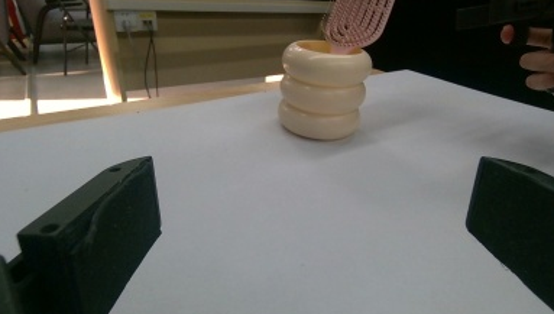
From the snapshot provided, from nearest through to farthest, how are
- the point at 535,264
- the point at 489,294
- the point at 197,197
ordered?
1. the point at 535,264
2. the point at 489,294
3. the point at 197,197

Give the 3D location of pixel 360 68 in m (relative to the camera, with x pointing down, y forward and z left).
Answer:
(-0.096, 0.342, -0.091)

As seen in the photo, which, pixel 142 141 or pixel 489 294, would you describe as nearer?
pixel 489 294

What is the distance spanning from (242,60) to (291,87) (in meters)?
1.439

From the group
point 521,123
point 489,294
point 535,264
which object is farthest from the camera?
point 521,123

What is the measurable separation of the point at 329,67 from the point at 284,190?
0.141 metres

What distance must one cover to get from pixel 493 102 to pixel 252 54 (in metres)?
1.365

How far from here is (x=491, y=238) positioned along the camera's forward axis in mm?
88

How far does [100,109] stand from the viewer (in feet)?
1.442

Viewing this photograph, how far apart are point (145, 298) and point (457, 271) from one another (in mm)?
205

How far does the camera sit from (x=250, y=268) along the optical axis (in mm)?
204

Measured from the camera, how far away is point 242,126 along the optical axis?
0.397m

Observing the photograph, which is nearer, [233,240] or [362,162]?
[233,240]

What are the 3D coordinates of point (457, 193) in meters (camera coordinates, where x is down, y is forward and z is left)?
(0.035, 0.299, -0.174)

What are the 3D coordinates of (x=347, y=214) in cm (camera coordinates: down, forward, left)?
(4.8, 26.0, -5.9)

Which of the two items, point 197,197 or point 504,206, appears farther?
point 197,197

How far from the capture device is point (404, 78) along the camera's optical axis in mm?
655

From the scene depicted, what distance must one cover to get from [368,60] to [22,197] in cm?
35.0

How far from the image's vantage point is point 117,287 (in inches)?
2.81

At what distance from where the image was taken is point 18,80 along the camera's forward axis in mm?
2565

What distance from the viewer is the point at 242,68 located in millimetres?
1735

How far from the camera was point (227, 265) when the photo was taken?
0.205 metres

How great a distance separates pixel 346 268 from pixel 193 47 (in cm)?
155.1
